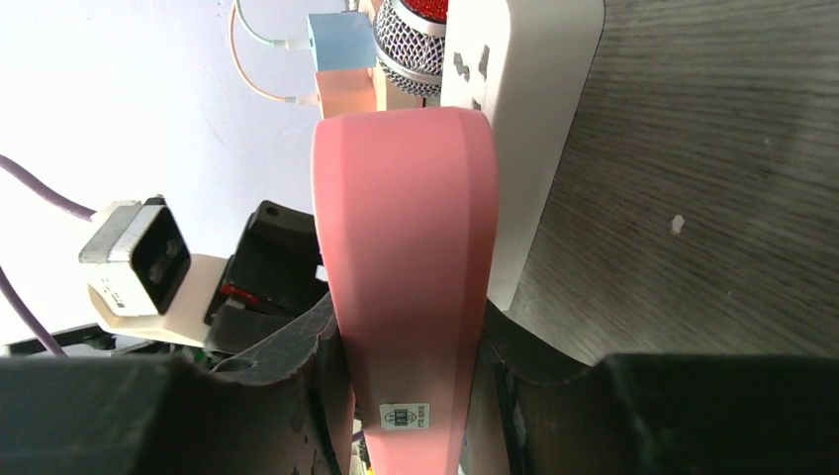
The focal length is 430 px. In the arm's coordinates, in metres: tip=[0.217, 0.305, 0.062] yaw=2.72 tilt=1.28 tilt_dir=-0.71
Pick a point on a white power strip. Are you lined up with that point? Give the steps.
White power strip: at (519, 42)
Going straight down, the gripper lands at: (568, 256)
Error right in the image: about -0.007 m
Error up in the image: about 0.076 m
Image right, in the arm's axes = (cos(yaw), sin(yaw)) = (cos(2.72), sin(2.72)) = (-0.912, 0.409)
Image up, in the arm's axes = (-sin(yaw), cos(yaw)) = (-0.409, -0.912)
Move = error right * image right + error up * image up = -0.007 * (-0.912, 0.409) + 0.076 * (-0.409, -0.912) = (-0.025, -0.072) m
Goal = tip + move = (0.217, 0.305) + (-0.025, -0.072) = (0.192, 0.233) m
Length of the move = sqrt((-0.025)^2 + (-0.072)^2) = 0.076 m
Lined up (within 0.02 m)? 0.076 >= 0.02, so no
